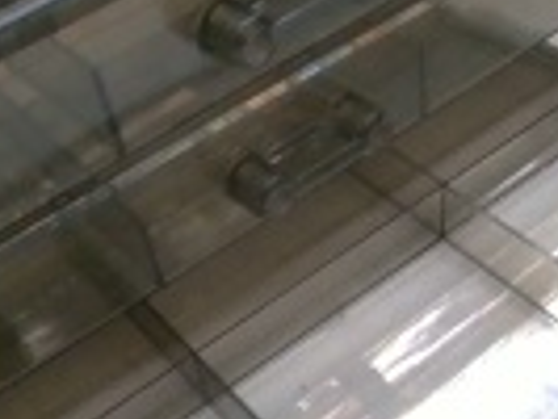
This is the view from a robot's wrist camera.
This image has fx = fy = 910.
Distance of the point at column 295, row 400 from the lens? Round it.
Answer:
20 cm
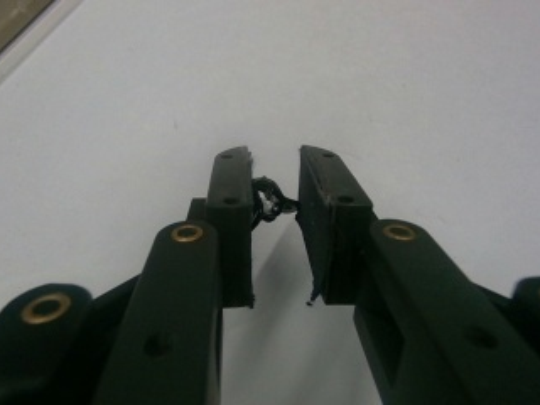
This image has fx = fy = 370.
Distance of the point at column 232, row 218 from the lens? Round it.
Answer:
8 cm
